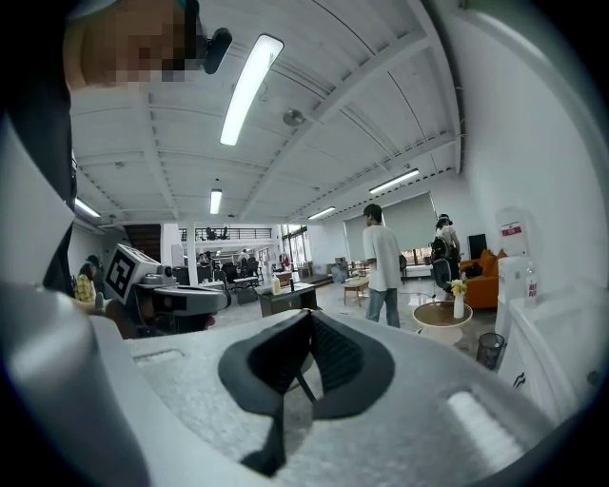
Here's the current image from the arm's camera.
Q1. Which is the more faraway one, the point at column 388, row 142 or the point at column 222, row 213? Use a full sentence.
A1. In terms of distance to the camera, between the point at column 388, row 142 and the point at column 222, row 213 the larger belongs to the point at column 222, row 213.

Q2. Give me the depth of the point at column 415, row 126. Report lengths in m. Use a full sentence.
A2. The distance from the camera to the point at column 415, row 126 is 1.67 m.

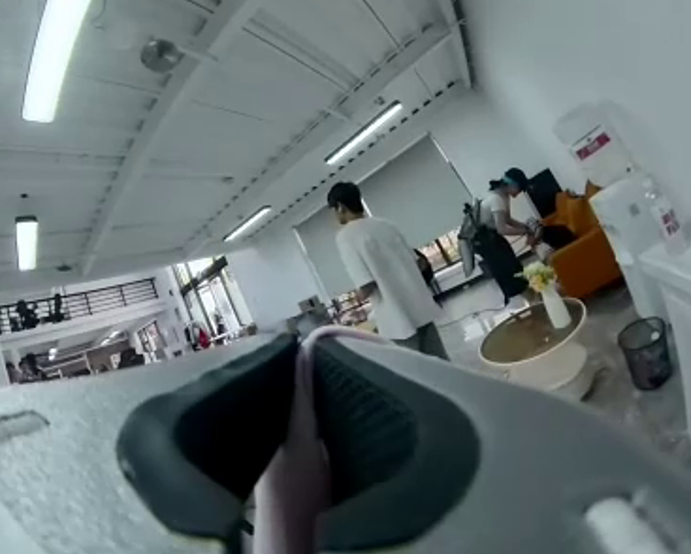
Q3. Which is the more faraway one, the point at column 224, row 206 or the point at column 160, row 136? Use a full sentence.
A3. In terms of distance to the camera, between the point at column 224, row 206 and the point at column 160, row 136 the larger belongs to the point at column 224, row 206.

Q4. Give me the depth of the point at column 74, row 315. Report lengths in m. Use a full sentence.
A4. The distance from the camera to the point at column 74, row 315 is 3.59 m.

